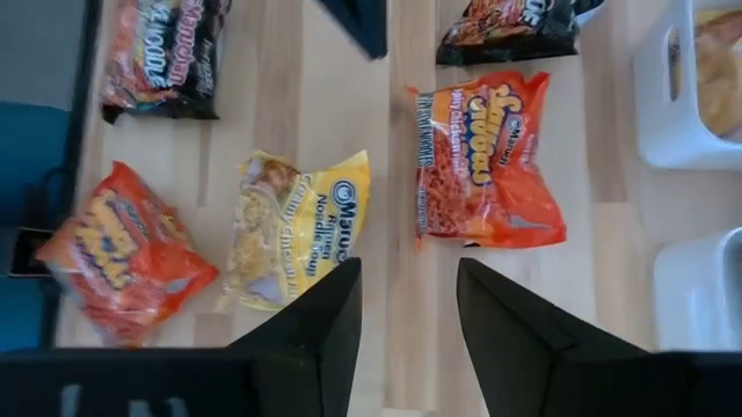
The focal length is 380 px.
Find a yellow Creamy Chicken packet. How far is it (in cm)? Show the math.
Position in the image: (299, 213)
Edge pixels: (234, 220), (355, 240)
Size in pixels = √((355 - 234)² + (240 - 220)²) = 123 px
Physical size ≈ 10.0 cm
Depth = focal length · physical size / size in pixels = 380 · 10.0 / 123 = 30.9 cm
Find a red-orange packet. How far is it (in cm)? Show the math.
Position in the image: (488, 206)
Edge pixels: (486, 77), (492, 246)
Size in pixels = √((492 - 486)² + (246 - 77)²) = 169 px
Physical size ≈ 13.3 cm
Depth = focal length · physical size / size in pixels = 380 · 13.3 / 169 = 29.9 cm
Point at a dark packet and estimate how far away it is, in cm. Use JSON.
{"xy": [164, 65], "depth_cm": 34.0}
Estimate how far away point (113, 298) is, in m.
0.31
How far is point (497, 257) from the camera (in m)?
0.33
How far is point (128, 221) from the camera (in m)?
0.32
